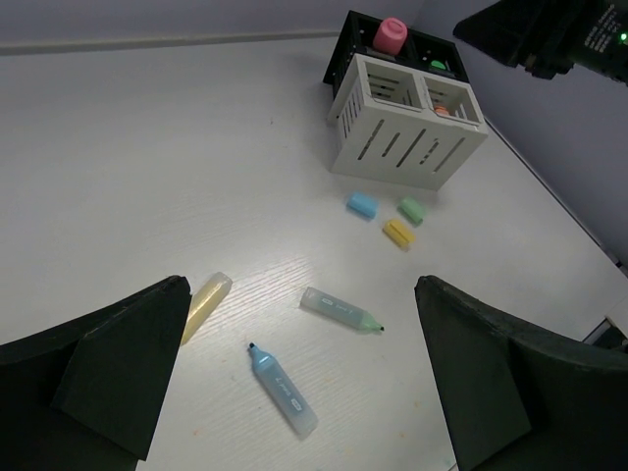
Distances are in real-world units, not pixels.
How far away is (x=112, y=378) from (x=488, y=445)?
0.094m

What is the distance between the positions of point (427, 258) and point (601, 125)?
0.440m

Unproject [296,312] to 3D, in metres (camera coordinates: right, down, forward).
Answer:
(-0.023, 0.081, 0.437)

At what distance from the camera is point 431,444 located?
408 mm

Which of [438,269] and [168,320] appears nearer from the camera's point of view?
[168,320]

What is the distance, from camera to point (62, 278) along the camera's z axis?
1.233 feet

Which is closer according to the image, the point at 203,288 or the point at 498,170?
the point at 203,288

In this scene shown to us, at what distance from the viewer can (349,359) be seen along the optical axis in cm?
42.9

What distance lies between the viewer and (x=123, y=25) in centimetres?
58.8

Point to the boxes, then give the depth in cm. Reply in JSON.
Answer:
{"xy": [407, 131], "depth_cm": 51.0}

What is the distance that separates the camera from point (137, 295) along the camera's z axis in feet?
0.392

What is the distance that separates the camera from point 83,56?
0.533 meters

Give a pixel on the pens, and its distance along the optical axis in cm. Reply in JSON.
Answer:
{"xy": [285, 390], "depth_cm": 37.9}

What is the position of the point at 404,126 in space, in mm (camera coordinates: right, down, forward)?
(115, -151, 501)

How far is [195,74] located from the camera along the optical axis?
1.921 ft

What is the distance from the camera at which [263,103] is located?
60.0 centimetres

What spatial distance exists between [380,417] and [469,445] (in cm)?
33.3

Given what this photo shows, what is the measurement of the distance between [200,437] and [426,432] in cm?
23.6
